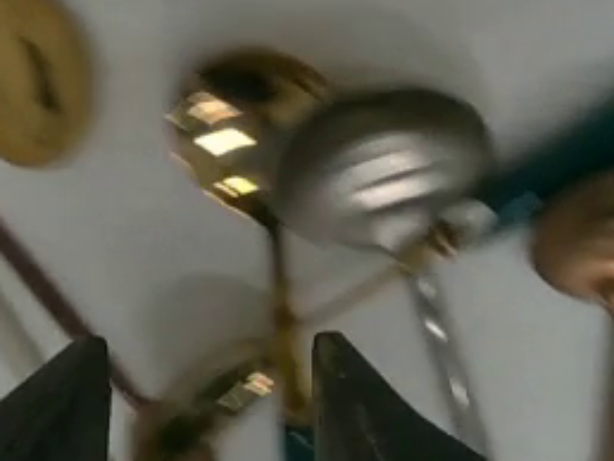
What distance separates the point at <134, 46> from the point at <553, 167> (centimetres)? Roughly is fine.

Approximately 10 cm.

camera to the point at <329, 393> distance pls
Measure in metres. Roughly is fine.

0.12 m or so.

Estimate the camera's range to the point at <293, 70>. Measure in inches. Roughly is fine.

Looks like 8 in.

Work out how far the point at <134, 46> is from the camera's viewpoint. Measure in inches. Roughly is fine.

Maybe 8 in.

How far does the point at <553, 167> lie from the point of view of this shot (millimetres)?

It's 207 mm away.

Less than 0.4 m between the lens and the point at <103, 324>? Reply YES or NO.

YES

